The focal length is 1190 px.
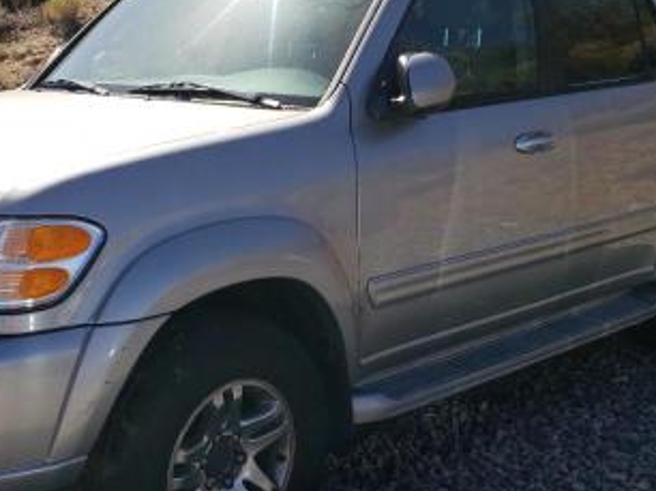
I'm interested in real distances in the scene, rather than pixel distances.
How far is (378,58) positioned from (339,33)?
0.60 feet

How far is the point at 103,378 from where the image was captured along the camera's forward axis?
3053 mm

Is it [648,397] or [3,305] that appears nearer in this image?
[3,305]

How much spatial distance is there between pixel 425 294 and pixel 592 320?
1150 millimetres

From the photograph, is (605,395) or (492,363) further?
(605,395)

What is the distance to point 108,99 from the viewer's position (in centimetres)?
407

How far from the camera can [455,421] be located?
4.83m

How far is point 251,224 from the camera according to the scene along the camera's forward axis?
3.40m

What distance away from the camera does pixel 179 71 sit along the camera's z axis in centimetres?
422

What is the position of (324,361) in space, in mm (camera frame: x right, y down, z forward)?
(-12, 368, 3768)

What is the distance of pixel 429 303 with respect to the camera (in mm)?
4096

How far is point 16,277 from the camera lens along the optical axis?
3.00 meters

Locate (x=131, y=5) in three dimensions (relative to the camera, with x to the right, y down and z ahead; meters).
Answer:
(-0.80, -0.98, 4.83)

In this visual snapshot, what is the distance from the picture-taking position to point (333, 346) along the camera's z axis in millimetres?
3737

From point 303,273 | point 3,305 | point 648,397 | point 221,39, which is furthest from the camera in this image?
point 648,397

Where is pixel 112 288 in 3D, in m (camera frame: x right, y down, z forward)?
(-0.57, 0.11, 3.08)

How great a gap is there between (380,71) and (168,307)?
1223 mm

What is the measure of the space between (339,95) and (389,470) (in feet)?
4.67

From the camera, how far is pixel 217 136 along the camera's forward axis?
11.4 ft

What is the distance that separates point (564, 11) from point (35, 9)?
51.1 feet

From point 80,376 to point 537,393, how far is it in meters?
2.72

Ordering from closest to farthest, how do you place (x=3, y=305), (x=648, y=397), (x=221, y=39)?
(x=3, y=305), (x=221, y=39), (x=648, y=397)

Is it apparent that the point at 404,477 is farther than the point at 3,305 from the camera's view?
Yes
